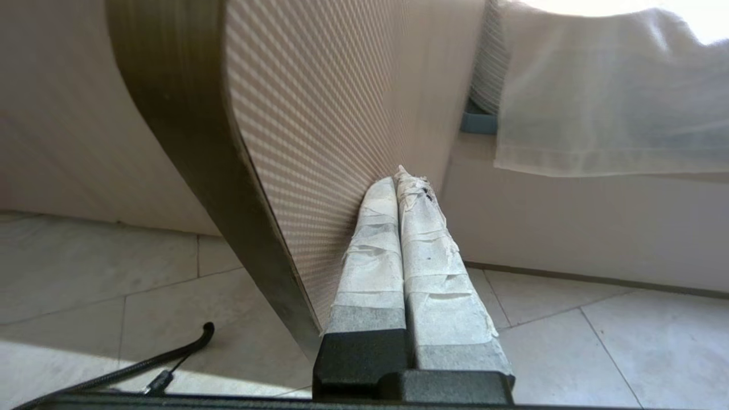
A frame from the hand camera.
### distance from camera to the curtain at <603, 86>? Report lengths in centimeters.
Around 53.4 centimeters.

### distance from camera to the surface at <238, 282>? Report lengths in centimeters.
Around 95.5 centimeters.

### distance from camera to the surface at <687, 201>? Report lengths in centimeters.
Around 62.5 centimeters.

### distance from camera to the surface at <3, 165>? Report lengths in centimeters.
Around 83.7 centimeters.

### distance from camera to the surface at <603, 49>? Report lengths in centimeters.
Around 50.3 centimeters.

